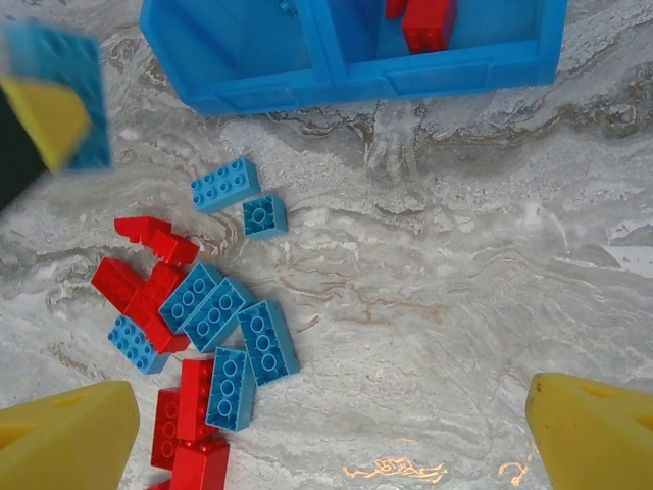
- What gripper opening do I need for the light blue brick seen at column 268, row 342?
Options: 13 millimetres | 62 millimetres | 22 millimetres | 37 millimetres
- 37 millimetres
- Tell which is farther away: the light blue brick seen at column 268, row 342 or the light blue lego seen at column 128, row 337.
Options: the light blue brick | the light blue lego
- the light blue lego
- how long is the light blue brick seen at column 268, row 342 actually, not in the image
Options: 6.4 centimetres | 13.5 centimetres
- 6.4 centimetres
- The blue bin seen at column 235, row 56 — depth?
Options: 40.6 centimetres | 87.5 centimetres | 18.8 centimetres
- 40.6 centimetres
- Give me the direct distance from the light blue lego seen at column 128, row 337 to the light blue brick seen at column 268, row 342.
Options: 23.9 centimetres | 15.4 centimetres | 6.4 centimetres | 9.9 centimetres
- 15.4 centimetres
